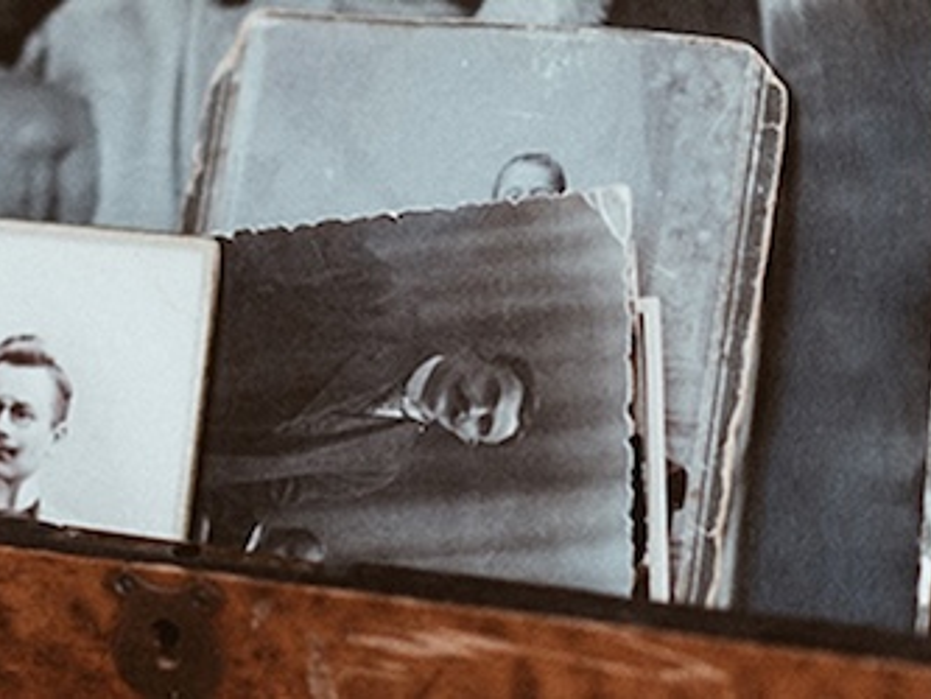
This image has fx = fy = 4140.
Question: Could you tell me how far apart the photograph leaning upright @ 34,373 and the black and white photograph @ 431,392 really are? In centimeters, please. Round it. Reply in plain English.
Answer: The distance separating the photograph leaning upright @ 34,373 and the black and white photograph @ 431,392 is roughly 8 centimeters.

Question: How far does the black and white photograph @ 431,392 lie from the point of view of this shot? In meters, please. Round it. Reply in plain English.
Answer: The black and white photograph @ 431,392 lies at roughly 0.75 meters from the camera.

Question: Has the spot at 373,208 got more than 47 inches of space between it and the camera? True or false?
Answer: False.

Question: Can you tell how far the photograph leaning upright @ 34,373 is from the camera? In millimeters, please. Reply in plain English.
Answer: The depth of the photograph leaning upright @ 34,373 is 769 millimeters.

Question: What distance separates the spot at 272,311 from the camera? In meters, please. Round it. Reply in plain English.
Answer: Relative to the camera, the spot at 272,311 sits at a depth of 0.76 meters.

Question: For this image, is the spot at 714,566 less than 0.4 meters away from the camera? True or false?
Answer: False.

